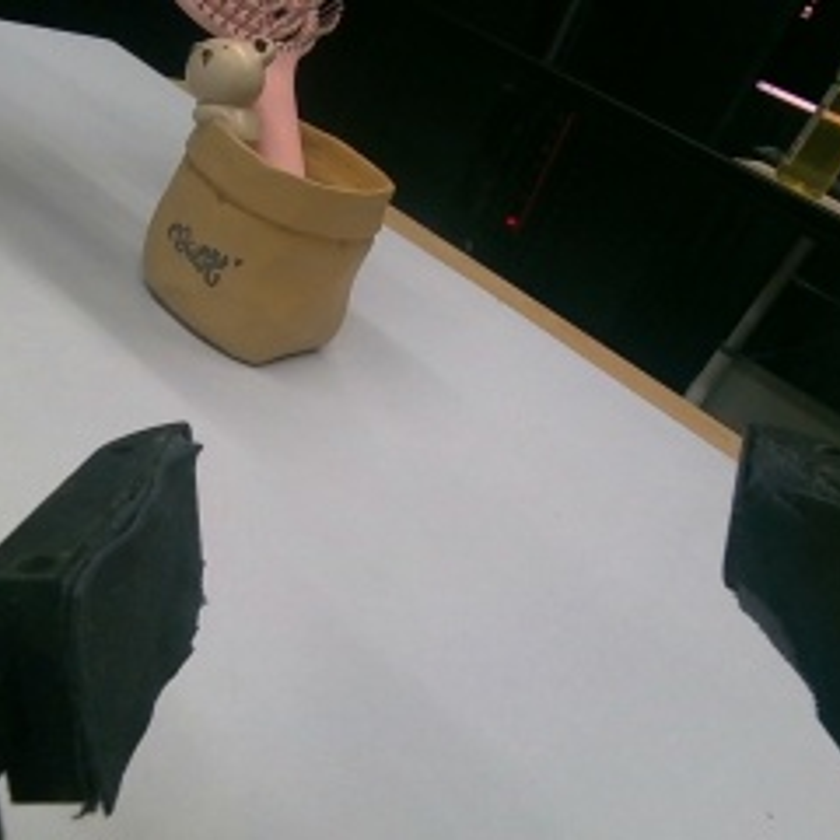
Does the small tan pot at 260,232 measure under 12 cm across? Answer in JSON.
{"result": true}
hey, quick one: which side does the small tan pot at 260,232 need to scoot toward to be centred horizontally in the picture? Answer in JSON.
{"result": "right"}
